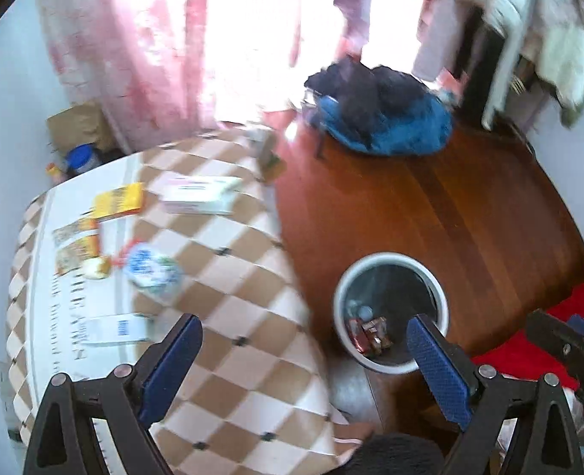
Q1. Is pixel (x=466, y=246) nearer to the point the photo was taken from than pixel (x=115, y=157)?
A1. yes

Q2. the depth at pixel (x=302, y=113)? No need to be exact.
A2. 117 centimeters

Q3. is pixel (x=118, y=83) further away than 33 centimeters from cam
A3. yes

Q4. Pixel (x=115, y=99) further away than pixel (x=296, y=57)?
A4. no

